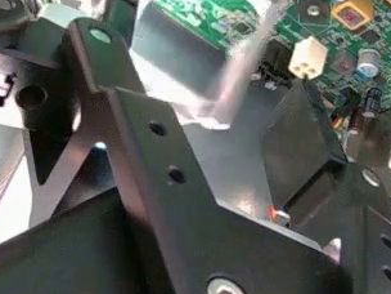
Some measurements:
Measured from the camera, pixel (304, 97) is 6in away.
Along the camera's viewing axis, pixel (363, 223) is 4in out.
The distance from the camera to pixel (210, 27) is 9in.
The scene depth at pixel (80, 167) is 4in.
The straight-line distance between pixel (363, 223) and pixel (284, 46) is 5in.
The distance between the lens and pixel (323, 158) is 5in.
From the lens, pixel (284, 46) is about 9in away.
